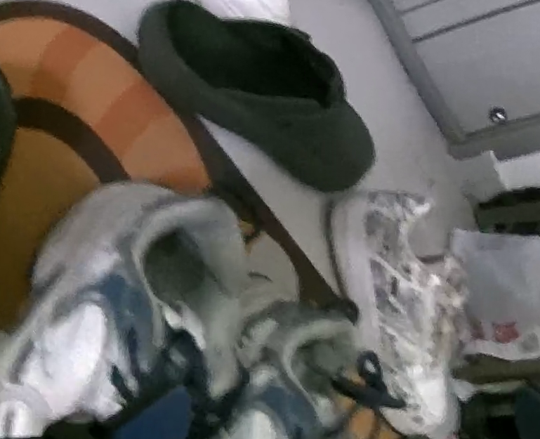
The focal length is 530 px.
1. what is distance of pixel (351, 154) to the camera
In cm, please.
Depth: 51.4 cm.
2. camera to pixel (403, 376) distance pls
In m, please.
That's 0.513 m.
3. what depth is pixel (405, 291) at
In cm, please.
50.3 cm from the camera.
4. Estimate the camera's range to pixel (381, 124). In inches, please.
Roughly 28.4 in from the viewpoint.
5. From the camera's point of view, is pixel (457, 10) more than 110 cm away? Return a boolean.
false
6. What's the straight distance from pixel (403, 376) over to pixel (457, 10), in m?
0.586 m or so.
